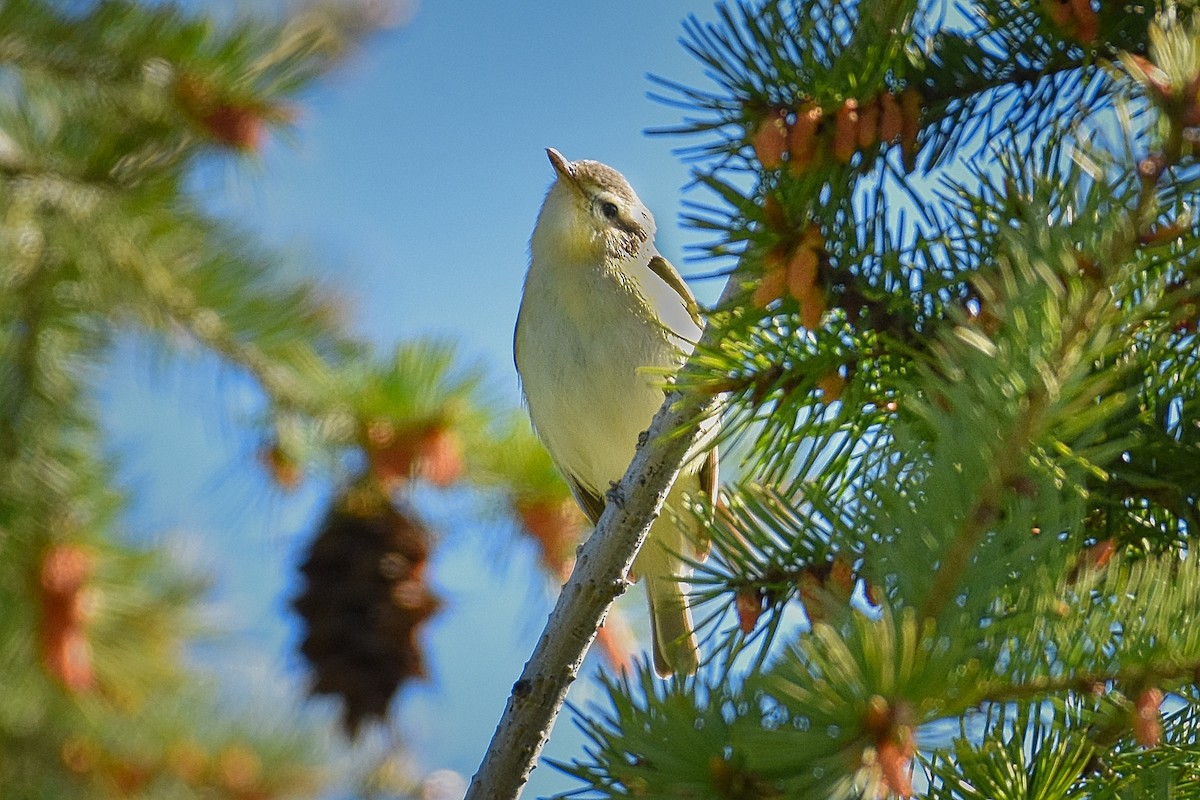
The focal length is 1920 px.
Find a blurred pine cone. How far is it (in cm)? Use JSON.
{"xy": [364, 605], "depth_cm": 43.0}
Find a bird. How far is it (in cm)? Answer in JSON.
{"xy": [611, 371], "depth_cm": 46.4}
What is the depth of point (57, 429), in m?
0.41
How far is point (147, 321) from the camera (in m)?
0.41
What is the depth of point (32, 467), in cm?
39.9
